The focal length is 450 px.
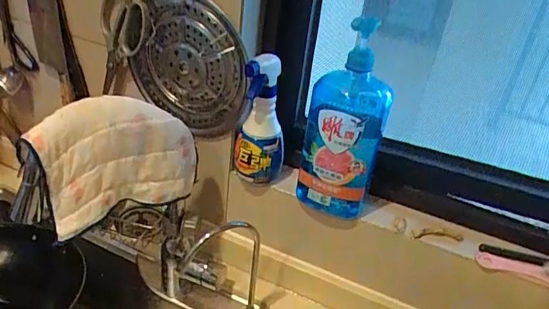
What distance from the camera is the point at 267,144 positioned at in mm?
688

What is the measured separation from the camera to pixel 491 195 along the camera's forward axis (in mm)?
732

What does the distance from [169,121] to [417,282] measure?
455 mm

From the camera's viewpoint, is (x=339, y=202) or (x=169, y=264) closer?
(x=339, y=202)

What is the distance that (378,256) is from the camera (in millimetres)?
709

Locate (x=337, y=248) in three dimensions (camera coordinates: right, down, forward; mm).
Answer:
(103, 154, 739)

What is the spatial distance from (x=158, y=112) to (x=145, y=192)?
0.371ft

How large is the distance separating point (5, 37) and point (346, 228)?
70.7 cm

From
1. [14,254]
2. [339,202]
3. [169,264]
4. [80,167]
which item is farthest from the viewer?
[14,254]

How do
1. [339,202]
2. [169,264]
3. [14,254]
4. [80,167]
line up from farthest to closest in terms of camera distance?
[14,254], [169,264], [339,202], [80,167]

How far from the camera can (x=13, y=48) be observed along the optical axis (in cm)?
84.4

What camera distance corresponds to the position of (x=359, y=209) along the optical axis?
0.68m

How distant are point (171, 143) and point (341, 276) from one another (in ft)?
1.19

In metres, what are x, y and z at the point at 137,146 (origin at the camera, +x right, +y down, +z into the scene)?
(-0.178, -0.010, 0.588)

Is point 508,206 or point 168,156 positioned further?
point 508,206

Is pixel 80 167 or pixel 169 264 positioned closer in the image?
pixel 80 167

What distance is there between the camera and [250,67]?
0.62 m

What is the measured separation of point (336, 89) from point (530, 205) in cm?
38.3

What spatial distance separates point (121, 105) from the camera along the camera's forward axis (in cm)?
57.1

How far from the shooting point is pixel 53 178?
1.877 feet

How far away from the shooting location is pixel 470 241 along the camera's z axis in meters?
0.66

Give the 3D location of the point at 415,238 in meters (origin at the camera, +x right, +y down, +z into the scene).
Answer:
(0.209, 0.125, 0.673)

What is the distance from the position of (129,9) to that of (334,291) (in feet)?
1.81
